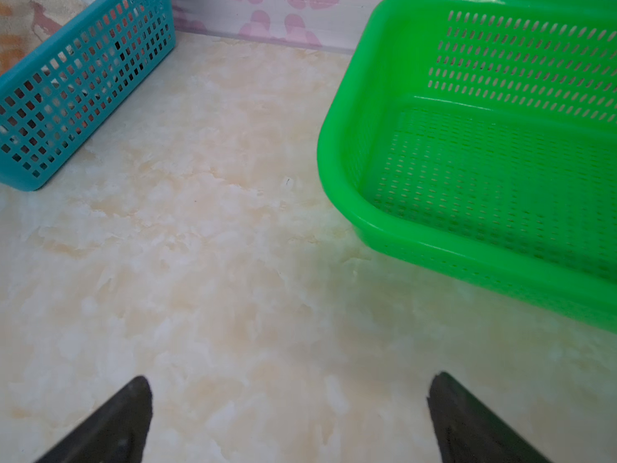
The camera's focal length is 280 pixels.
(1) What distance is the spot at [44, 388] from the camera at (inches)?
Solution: About 8.4in.
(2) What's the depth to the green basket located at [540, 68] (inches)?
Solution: It's roughly 11.4in from the lens.
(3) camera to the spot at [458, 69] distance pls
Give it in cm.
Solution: It's 30.9cm away.
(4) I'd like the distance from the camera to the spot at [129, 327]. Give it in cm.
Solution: Looks like 23.4cm.
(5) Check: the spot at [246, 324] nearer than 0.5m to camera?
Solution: yes
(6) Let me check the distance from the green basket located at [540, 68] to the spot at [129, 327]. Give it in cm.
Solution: Around 44.8cm, point to point.
